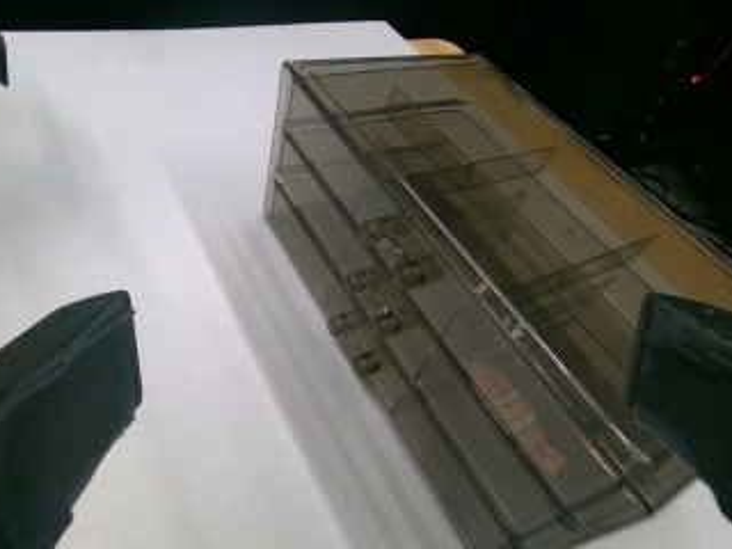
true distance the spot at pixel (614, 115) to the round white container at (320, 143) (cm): not in view
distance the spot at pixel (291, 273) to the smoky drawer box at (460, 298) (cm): 13.7
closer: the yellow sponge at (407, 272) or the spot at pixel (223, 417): no yellow sponge in view
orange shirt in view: NO
